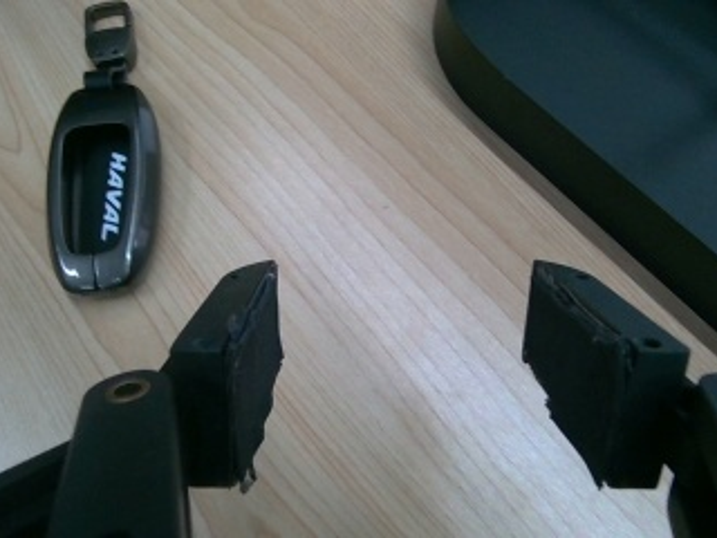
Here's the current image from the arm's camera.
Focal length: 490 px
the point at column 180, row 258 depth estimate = 7.4 inches.
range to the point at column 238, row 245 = 7.5 inches.
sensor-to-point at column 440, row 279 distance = 7.3 inches.
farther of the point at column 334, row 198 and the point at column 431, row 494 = The point at column 334, row 198.
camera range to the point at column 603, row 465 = 2.8 inches.
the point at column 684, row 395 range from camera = 2.7 inches.
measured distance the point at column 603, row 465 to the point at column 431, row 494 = 3.8 inches.
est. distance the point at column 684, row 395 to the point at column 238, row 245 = 6.1 inches.
